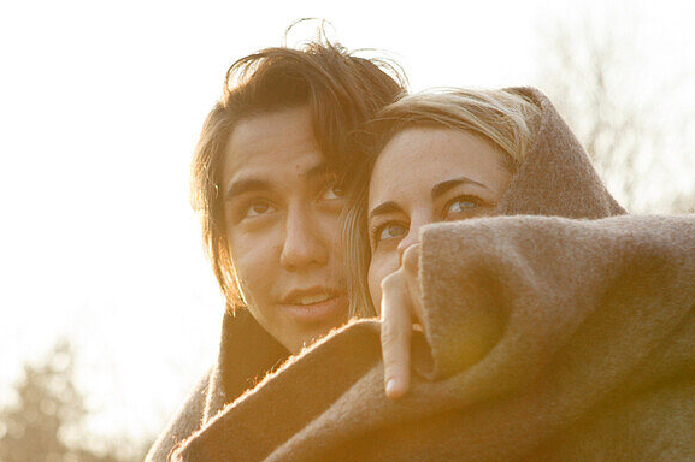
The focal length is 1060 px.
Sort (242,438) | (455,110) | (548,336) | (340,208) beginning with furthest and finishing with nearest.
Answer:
1. (340,208)
2. (455,110)
3. (242,438)
4. (548,336)

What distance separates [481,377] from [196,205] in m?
2.15

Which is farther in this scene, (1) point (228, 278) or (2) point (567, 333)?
(1) point (228, 278)

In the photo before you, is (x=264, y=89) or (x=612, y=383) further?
(x=264, y=89)

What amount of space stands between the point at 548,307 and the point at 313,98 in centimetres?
172

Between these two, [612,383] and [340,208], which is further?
[340,208]

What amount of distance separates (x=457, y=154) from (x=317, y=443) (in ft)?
3.35

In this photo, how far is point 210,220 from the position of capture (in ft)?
11.2

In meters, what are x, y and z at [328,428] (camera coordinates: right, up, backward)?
(-0.03, -0.31, -1.63)

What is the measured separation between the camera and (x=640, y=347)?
5.31 feet

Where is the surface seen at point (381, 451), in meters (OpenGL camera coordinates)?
(0.05, -0.34, -1.62)

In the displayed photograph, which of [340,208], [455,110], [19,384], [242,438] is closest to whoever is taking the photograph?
[242,438]

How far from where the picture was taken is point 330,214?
3.04 m

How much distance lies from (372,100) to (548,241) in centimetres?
160

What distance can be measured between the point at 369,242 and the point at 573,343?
3.83 feet

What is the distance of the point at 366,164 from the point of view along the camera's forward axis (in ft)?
9.30

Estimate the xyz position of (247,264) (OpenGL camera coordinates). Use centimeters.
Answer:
(-29, -10, -307)

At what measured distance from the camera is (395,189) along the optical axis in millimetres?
2517

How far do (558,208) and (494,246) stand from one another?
0.76 meters

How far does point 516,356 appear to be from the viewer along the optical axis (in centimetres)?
151

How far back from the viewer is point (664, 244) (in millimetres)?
1665

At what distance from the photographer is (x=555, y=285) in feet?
5.08

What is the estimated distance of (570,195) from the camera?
7.53 feet
